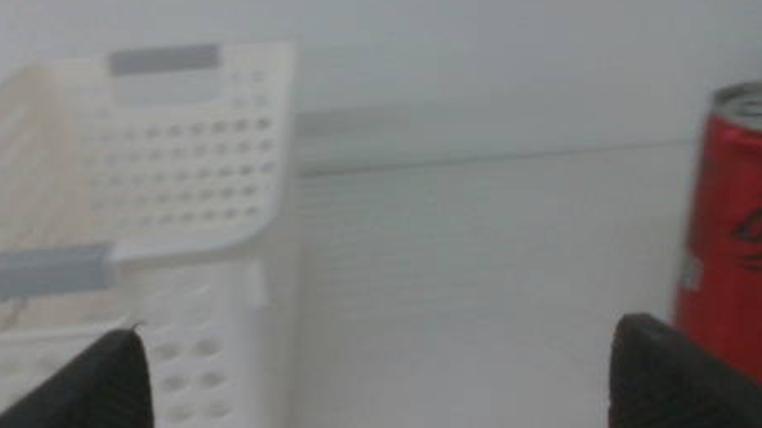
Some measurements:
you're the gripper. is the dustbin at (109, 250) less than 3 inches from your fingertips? no
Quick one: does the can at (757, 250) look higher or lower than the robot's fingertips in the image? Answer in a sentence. In the image, the can at (757, 250) appears higher than the robot's fingertips.
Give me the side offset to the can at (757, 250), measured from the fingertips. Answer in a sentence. The sideways correction needed to align the end effector with the can at (757, 250) is 6.3 inches to the right.
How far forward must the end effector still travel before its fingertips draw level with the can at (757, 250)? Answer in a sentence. The can at (757, 250) lies ahead of the gripper tips, along the gripper axis, by 7.0 inches.
